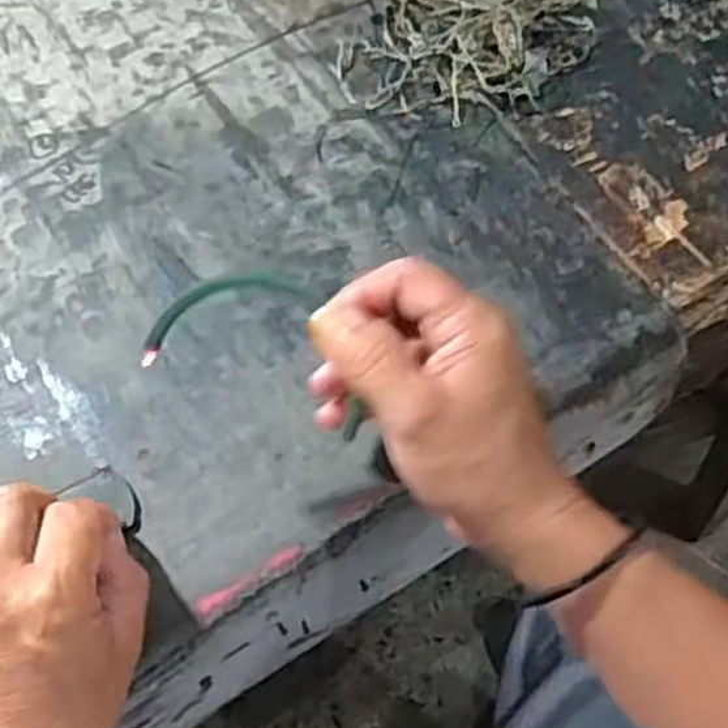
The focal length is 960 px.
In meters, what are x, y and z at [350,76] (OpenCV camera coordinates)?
(-0.008, -0.166, 0.557)

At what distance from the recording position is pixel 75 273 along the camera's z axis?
0.501 meters

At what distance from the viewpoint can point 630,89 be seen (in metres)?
0.544

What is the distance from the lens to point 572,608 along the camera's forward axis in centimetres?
36.1

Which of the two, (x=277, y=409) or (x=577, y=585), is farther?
(x=277, y=409)

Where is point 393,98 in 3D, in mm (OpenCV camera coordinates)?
(17, -150, 546)

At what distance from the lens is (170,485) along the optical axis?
1.447ft

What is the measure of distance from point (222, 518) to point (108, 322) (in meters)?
0.124

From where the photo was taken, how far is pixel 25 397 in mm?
469

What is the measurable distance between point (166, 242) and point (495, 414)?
234 mm

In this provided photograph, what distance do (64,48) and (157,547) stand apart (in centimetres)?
31.9

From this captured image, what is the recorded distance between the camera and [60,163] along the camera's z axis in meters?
0.536

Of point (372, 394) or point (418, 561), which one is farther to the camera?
point (418, 561)

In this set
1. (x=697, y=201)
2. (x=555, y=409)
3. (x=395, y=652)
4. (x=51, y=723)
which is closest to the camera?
(x=51, y=723)

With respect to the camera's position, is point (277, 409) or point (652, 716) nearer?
point (652, 716)

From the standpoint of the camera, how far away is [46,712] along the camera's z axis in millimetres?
348

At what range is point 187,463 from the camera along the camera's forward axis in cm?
44.7

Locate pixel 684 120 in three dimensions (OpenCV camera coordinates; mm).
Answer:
(177, -135, 532)

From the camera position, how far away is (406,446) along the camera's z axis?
35.8 cm

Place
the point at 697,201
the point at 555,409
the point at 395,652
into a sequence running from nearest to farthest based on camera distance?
the point at 555,409 < the point at 697,201 < the point at 395,652

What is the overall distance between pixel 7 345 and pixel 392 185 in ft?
0.703

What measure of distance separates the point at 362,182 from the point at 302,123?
57 millimetres
